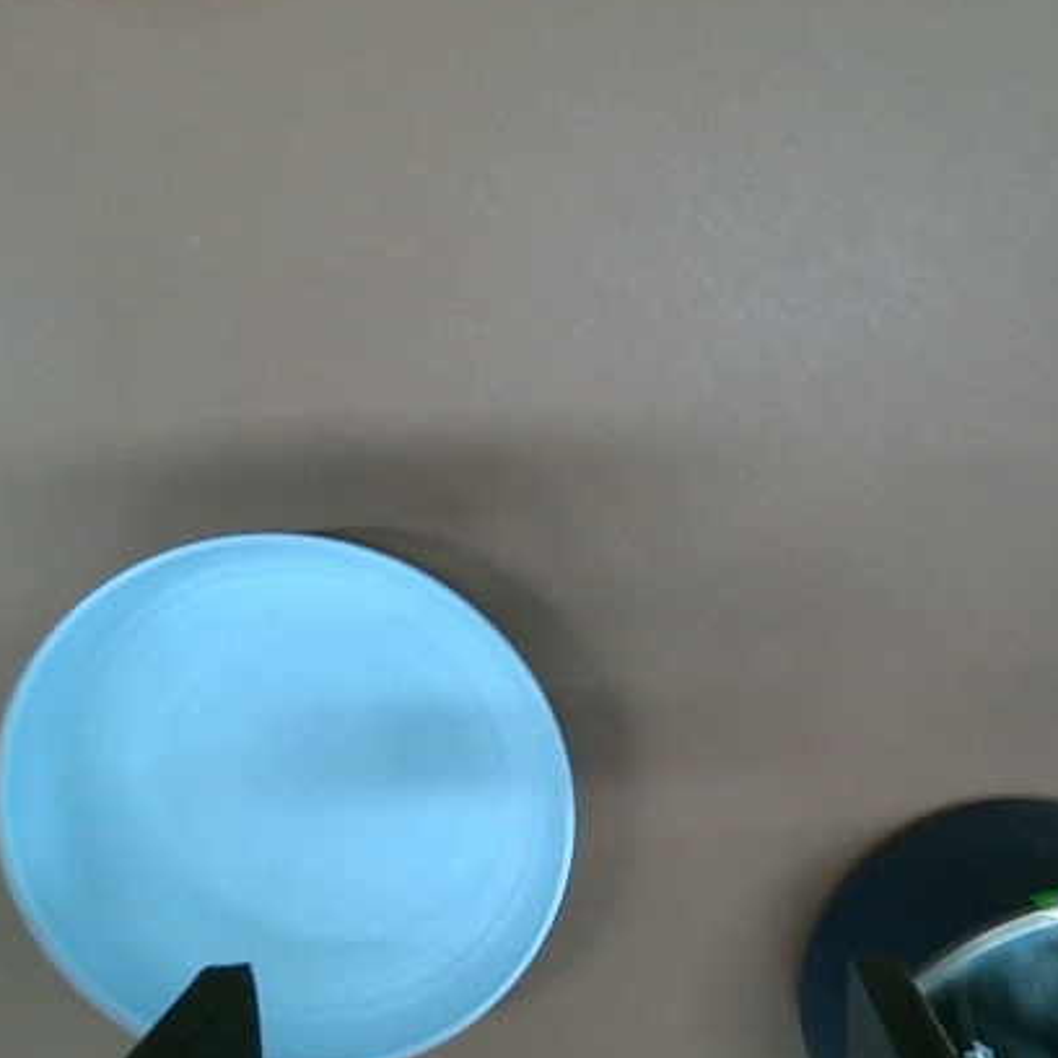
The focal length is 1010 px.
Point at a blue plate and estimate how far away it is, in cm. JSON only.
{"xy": [283, 794], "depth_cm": 36.9}
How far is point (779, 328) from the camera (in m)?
0.336
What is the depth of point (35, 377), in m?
0.338
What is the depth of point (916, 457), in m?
0.346
